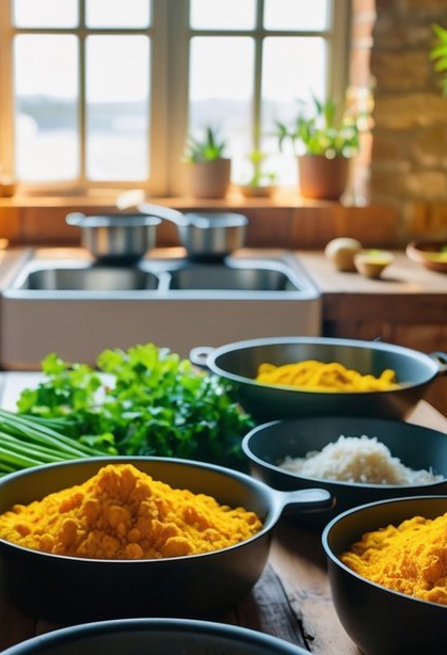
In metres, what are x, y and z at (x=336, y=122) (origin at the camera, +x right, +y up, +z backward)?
(0.42, 0.77, -3.75)

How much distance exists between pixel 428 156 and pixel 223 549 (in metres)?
2.73

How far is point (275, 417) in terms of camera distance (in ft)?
5.14

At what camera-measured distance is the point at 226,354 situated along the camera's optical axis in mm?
1734

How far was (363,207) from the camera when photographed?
3583mm

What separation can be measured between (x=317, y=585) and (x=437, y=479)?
10.6 inches

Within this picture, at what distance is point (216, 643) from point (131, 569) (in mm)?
146

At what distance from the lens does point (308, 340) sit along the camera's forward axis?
5.88 feet

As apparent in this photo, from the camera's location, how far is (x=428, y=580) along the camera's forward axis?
1.03 m

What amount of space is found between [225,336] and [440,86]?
1.32 meters

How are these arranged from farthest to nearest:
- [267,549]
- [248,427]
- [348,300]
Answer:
[348,300] → [248,427] → [267,549]

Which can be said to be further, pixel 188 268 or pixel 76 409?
pixel 188 268

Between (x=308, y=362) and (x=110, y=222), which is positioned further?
(x=110, y=222)

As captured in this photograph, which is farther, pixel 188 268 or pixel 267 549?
pixel 188 268

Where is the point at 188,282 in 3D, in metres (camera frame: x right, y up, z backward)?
(-0.12, 0.15, -3.31)

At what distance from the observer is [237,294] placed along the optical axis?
2857 mm

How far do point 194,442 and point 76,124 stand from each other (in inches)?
97.6

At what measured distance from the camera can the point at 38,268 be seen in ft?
10.4

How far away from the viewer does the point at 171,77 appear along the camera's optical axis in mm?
3670

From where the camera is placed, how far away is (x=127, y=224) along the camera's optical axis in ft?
10.4

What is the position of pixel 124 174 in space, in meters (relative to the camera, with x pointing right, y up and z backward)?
(-0.38, 0.58, -3.77)

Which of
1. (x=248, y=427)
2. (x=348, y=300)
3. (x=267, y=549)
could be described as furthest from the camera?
(x=348, y=300)

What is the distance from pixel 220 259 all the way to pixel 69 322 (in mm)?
695
